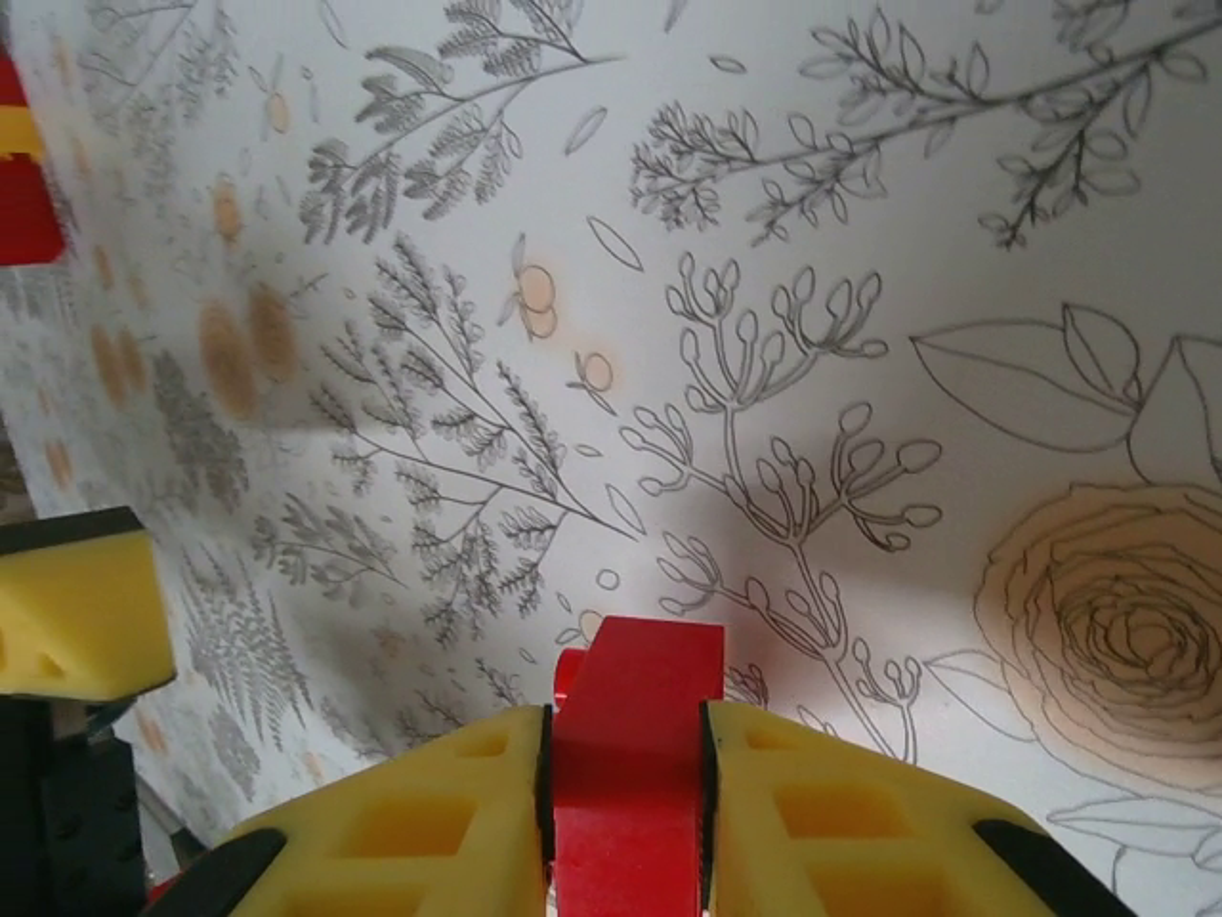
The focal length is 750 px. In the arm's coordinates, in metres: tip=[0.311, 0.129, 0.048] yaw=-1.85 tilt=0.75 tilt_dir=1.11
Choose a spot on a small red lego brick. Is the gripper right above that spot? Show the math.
Small red lego brick: at (625, 726)
Where the gripper would land: (626, 742)
Error right in the picture ~ 0.002 m
Error up in the picture ~ 0.005 m
Picture right, in the arm's axes = (cos(yaw), sin(yaw)) = (cos(-1.85), sin(-1.85)) = (-0.276, -0.961)
Picture up, in the arm's axes = (-sin(yaw), cos(yaw)) = (0.961, -0.276)
Move = error right * picture right + error up * picture up = 0.002 * (-0.276, -0.961) + 0.005 * (0.961, -0.276) = (0.004, -0.003) m
New position = tip + move = (0.311, 0.129) + (0.004, -0.003) = (0.315, 0.126) m
Length of the move = sqrt(0.004**2 + (-0.003)**2) = 0.005 m
Lined up (within 0.02 m)? 0.005 < 0.02, so yes
